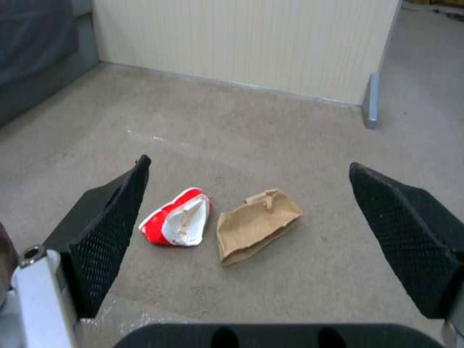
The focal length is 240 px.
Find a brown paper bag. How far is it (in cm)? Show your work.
Location: (253, 224)
Opposite edges: (218, 244), (293, 201)
Size in the image = √((293 - 218)² + (244 - 201)²) = 86 px
Actual size ≈ 19.2 cm
Depth = focal length · actual size / size in the image = 240 · 19.2 / 86 = 53.6 cm
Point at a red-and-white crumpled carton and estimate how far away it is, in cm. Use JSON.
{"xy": [177, 223], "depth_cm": 49.8}
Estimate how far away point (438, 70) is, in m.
1.405
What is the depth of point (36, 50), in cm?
79.9
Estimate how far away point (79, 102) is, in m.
0.908
